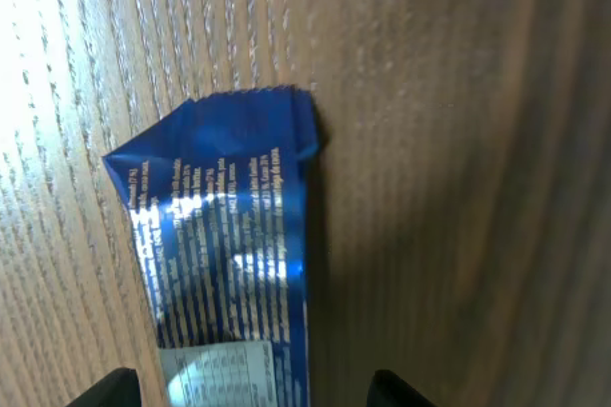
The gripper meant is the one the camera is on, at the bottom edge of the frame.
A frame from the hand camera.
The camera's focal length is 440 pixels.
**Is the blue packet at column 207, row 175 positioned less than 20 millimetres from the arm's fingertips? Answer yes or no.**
no

